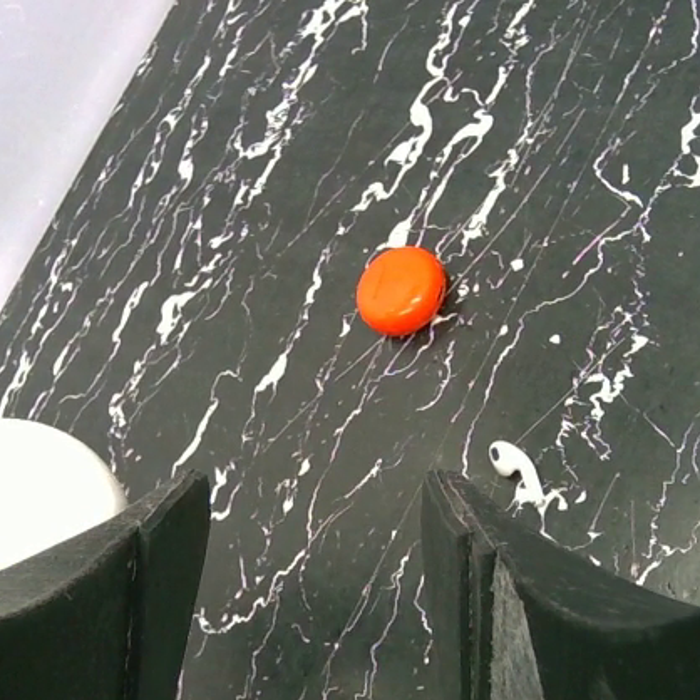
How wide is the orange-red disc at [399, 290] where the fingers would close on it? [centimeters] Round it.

roughly 5 centimeters

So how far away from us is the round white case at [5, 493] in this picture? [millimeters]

roughly 121 millimeters

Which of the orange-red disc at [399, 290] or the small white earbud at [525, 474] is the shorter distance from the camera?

the small white earbud

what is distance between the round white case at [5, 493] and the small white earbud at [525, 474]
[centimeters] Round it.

roughly 22 centimeters

